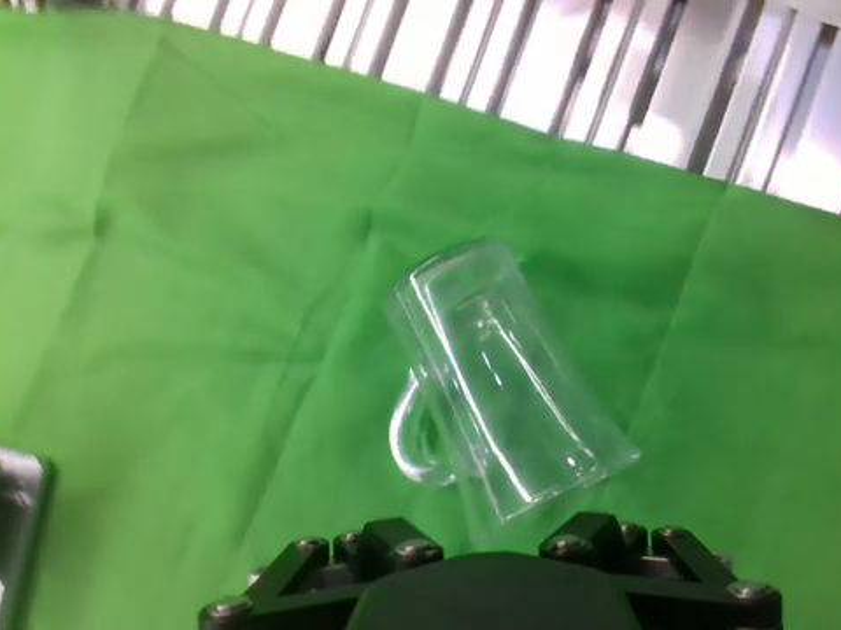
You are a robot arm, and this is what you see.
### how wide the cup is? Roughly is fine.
About 108 millimeters across.

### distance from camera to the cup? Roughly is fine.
Depth: 413 millimeters.

